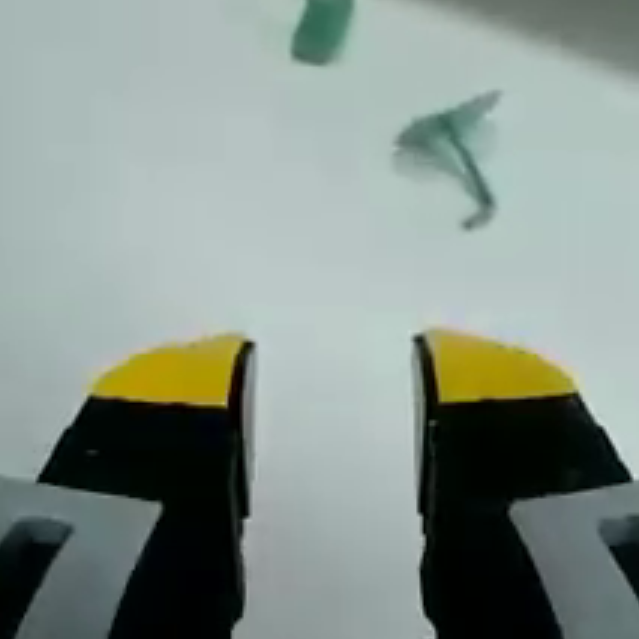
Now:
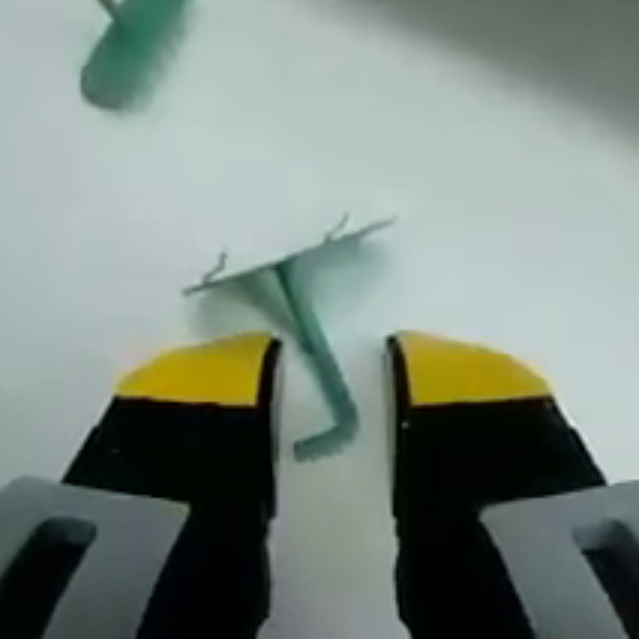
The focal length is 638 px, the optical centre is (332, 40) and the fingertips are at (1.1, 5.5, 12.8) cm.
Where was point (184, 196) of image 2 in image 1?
[375, 104]
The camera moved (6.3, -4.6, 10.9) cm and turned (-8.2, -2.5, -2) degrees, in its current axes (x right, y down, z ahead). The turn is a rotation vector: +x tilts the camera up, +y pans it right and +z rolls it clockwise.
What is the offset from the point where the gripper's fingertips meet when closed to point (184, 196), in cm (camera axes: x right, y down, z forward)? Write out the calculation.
Same point in image 1: (375, 104)
Lens distortion: small
With the camera's turn undone = (375, 104) rotated by (8.2, 2.5, 2) degrees = (402, 14)
Shift in x = 402 - 184 = 218 px
Pixels from centre = 402 - 332 = 70 px
Depth = (focal length * move right - pixels from centre * move ahead) / shift = (638 * 6.3 - 70 * 10.9) / 218 = (4019.4 - 763) / 218 = 3256.4 / 218 = 14.9 cm
Right of the camera ~ -3.6 cm
Down from the camera ~ 3.8 cm
From the fingertips = (right, down, depth) - fingertips = (-3.6, 3.8, 14.9) - (1.1, 5.5, 12.8) = (-4.7, -1.7, 2.1) cm
Between the fingers? no
